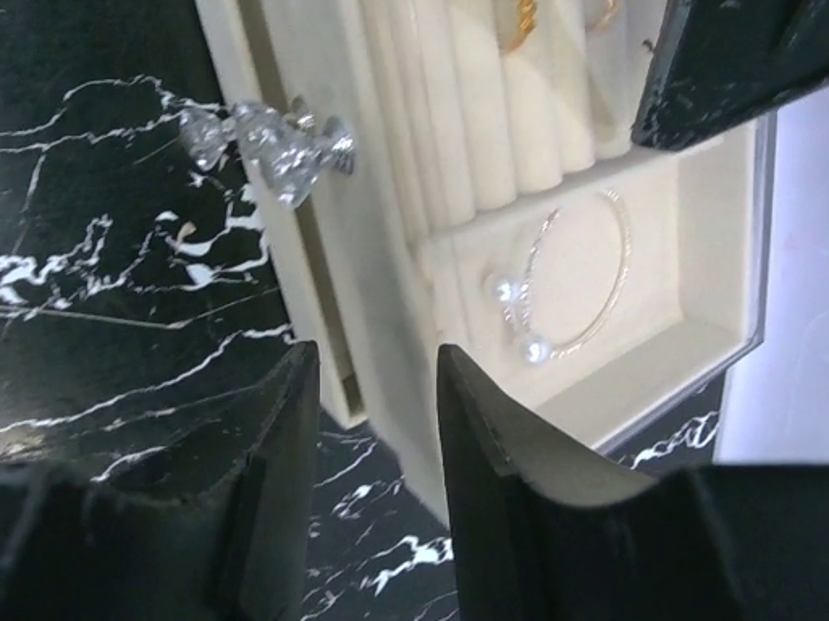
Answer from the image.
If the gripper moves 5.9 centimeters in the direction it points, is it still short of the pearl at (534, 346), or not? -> no
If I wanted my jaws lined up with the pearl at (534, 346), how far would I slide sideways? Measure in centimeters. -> right 5.0 centimeters
